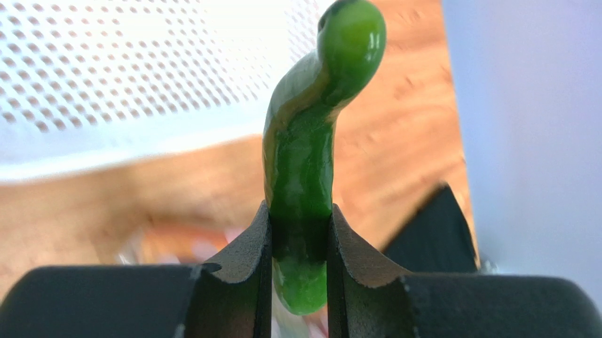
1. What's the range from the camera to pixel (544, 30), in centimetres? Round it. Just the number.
50
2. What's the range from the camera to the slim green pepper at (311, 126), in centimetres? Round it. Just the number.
10
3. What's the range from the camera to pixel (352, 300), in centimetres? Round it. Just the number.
7
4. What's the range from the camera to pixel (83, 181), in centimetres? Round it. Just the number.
28
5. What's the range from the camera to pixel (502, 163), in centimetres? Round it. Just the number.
63
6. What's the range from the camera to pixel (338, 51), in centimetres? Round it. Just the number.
8
